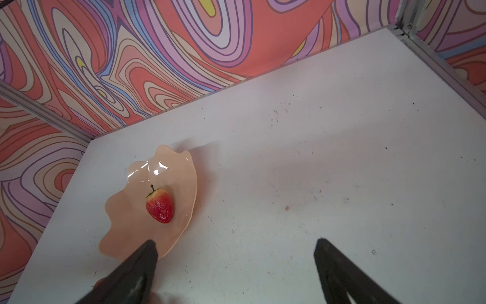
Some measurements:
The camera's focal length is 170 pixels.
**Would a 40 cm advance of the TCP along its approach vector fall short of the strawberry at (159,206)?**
no

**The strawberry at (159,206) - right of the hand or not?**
no

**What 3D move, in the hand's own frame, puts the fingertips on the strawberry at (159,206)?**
left by 15.7 cm, down by 18.0 cm, forward by 22.1 cm

